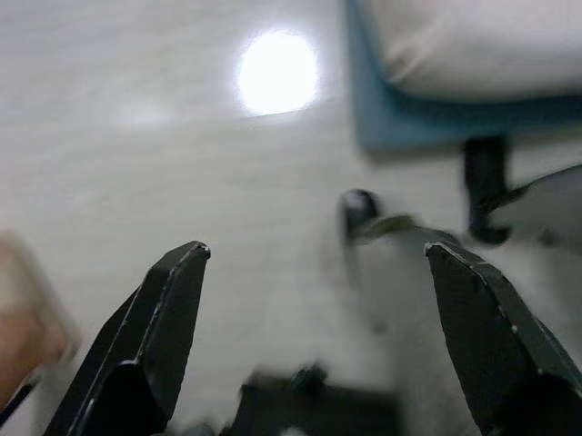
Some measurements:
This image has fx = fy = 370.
depth from camera for pixel (x=440, y=282)
Roughly is fine.
Answer: About 105 millimeters.
How do pixel (x=179, y=276) and pixel (x=359, y=192) compare, which is closer to the camera?
Answer: Going with pixel (x=179, y=276).
How far off is pixel (x=254, y=121) from whoever took this picture? Roughly is fine.
Answer: Pixel (x=254, y=121) sits about 619 millimeters away.
Pixel (x=323, y=238) — depth? Roughly is fine.
Answer: The camera is 647 millimeters from pixel (x=323, y=238).
Calculate the distance from pixel (x=152, y=272) to pixel (x=179, y=276). Roughly is fine.
Answer: 6 millimeters or so.
I want to know how far pixel (x=152, y=272) is from the camera. Roughly is fine.
Answer: That's 86 millimeters.
How far apart are pixel (x=323, y=238) and pixel (x=254, y=121) in real space, point to point? Roughly is fine.
Answer: It comes to 230 millimeters.
